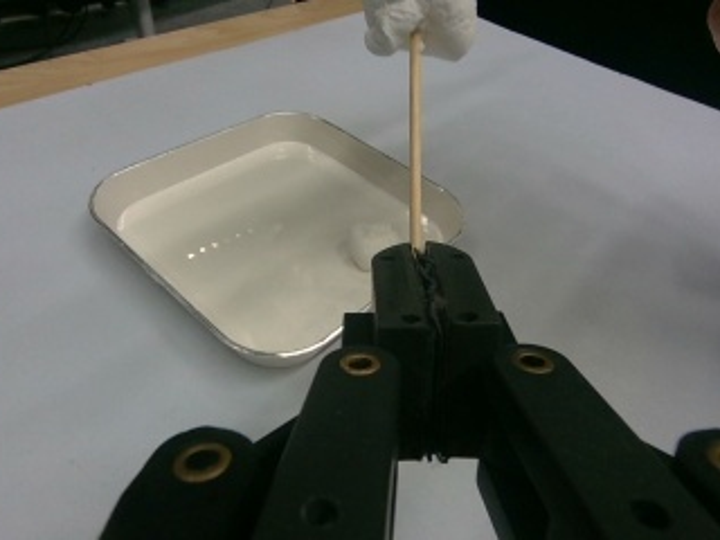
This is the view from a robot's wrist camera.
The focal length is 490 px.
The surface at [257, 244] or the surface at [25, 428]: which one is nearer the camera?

The surface at [25, 428] is closer to the camera.

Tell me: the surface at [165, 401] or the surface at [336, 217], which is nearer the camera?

the surface at [165, 401]

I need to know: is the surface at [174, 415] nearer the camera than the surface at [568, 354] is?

yes

